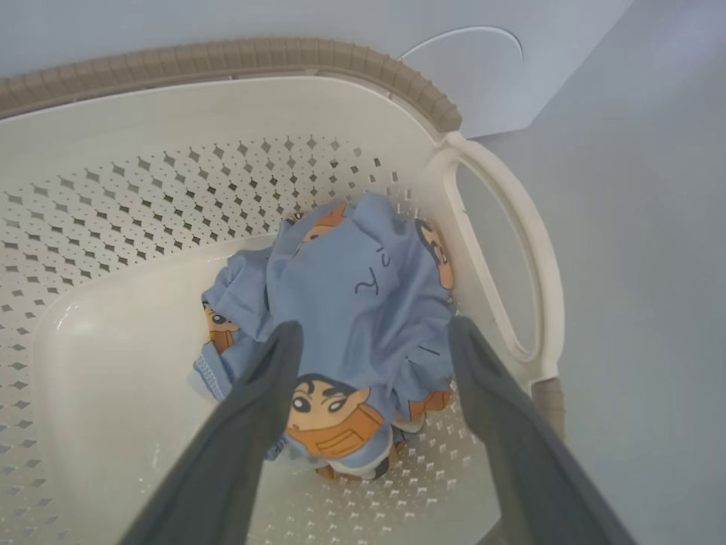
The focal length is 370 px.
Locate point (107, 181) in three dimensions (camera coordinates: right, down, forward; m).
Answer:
(-0.118, -0.042, 0.175)

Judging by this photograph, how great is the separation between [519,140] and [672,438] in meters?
0.264

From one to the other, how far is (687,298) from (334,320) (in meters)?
0.319

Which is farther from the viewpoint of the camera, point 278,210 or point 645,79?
point 645,79

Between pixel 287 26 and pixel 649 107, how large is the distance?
378mm

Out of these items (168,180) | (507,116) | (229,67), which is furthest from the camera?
(507,116)

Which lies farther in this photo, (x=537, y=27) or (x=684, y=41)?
(x=684, y=41)

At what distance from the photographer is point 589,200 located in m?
0.310

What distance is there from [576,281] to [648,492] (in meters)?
0.157

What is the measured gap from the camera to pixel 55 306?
0.234 meters

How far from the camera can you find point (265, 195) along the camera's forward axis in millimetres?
209

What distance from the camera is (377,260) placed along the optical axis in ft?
0.477

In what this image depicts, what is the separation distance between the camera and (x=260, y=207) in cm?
21.7

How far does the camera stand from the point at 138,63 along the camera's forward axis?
132mm

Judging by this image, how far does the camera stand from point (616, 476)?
254 millimetres

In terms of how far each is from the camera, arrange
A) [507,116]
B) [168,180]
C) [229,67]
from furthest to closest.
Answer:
[507,116]
[168,180]
[229,67]

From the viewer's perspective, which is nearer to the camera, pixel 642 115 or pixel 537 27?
pixel 537 27

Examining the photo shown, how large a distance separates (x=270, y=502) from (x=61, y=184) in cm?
20.8

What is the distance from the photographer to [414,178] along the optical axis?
0.536 ft

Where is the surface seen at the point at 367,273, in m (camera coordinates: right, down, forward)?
(0.002, 0.001, 0.144)

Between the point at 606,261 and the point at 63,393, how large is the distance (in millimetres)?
403

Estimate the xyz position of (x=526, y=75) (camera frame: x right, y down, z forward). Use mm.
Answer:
(97, -117, 213)

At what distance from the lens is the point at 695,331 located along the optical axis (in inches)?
11.27
